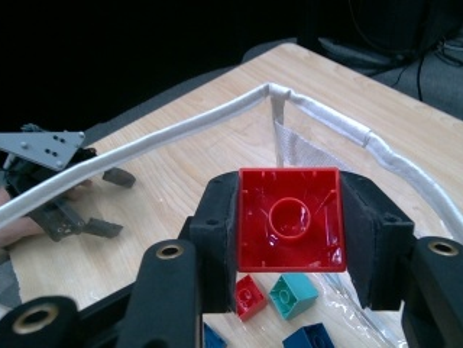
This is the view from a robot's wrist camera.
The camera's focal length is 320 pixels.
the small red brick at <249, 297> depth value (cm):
31
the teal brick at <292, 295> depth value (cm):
30
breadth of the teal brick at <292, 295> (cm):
4
